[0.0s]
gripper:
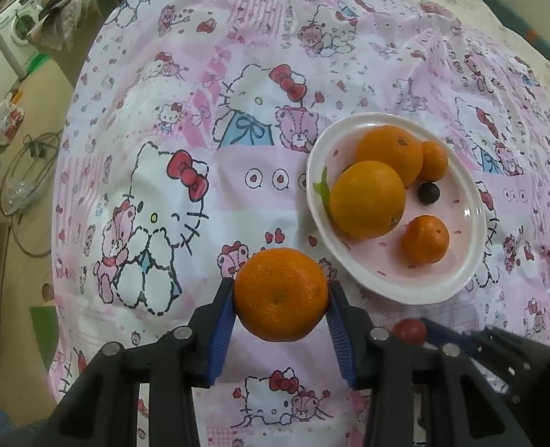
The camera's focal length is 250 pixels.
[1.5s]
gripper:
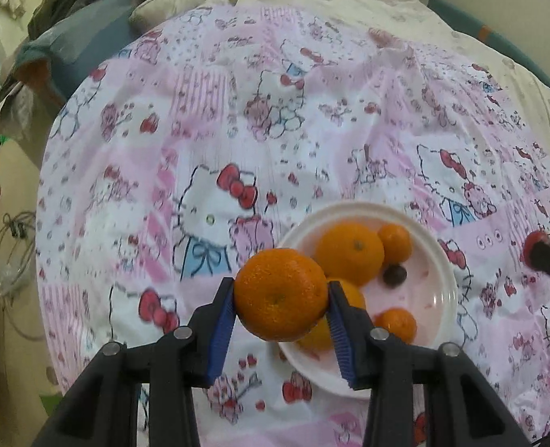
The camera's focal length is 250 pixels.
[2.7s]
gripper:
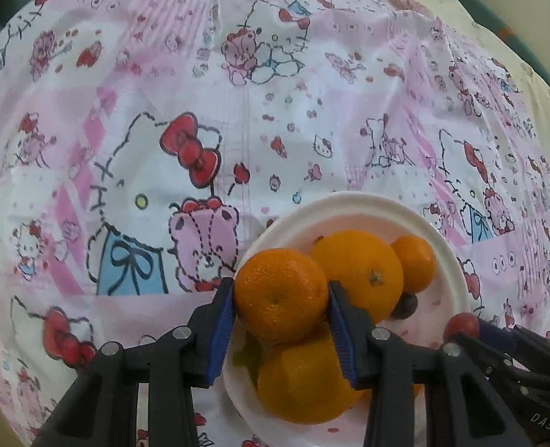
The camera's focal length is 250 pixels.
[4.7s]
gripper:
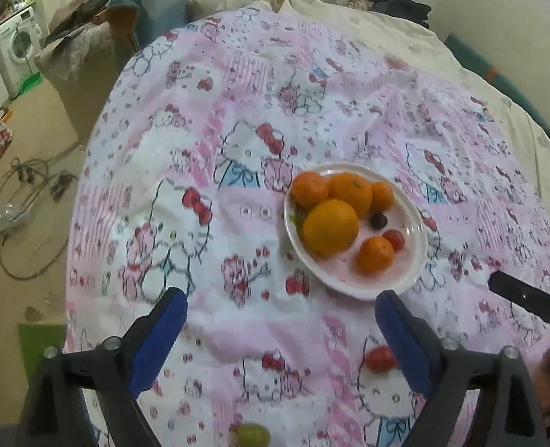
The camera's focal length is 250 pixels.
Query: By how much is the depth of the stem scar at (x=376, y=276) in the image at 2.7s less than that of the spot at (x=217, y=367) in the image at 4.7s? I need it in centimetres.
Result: 7.6
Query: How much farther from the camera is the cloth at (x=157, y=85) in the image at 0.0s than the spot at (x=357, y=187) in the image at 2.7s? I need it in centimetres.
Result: 3.6
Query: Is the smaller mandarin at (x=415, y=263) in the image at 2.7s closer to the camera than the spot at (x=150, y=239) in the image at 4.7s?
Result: Yes
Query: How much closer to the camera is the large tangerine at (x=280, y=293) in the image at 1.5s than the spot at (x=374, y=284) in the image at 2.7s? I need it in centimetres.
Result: 2.2
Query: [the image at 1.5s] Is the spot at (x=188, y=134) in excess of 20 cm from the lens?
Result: Yes
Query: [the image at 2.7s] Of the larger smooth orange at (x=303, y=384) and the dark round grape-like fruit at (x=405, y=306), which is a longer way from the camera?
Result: dark round grape-like fruit
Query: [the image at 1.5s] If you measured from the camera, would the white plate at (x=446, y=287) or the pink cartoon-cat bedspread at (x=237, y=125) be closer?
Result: white plate
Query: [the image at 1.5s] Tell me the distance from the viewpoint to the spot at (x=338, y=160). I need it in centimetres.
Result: 28.4
